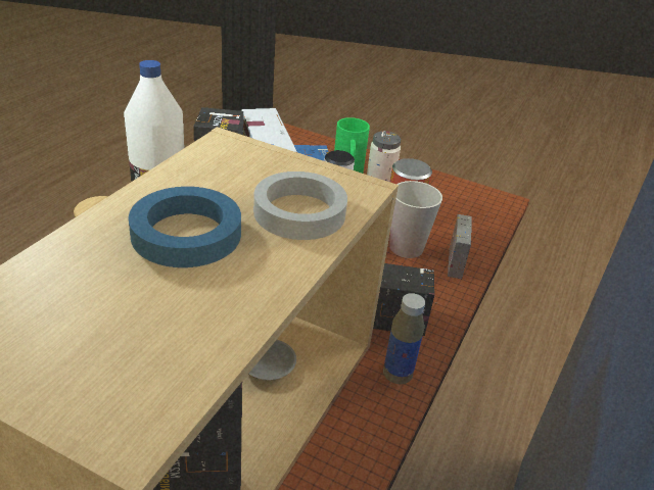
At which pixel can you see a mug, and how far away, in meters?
[353,140], 1.293 meters

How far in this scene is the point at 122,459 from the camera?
0.455 m

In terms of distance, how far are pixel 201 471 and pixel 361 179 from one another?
1.253 ft

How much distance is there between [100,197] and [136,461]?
25.02 inches

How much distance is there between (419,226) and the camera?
1.097 meters

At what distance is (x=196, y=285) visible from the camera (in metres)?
0.612

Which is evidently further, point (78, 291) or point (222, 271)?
point (222, 271)

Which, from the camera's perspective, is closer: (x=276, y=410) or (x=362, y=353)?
(x=276, y=410)

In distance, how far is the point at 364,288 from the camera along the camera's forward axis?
0.888 m

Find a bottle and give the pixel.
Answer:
(405, 340)

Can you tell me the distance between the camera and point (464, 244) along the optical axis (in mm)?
1070

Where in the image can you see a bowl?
(275,362)

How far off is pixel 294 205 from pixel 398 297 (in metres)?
0.283

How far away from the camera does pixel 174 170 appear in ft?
2.546

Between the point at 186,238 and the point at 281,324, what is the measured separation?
133mm

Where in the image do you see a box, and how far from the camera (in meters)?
(460, 246), 1.074 meters

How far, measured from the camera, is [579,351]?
1.253m

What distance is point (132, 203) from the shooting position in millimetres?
713

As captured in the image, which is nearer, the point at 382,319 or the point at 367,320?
the point at 367,320

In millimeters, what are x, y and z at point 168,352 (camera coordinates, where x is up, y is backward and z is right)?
(-90, -540, -133)

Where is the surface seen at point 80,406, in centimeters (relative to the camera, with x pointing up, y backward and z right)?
(-12.2, -48.8, -18.6)
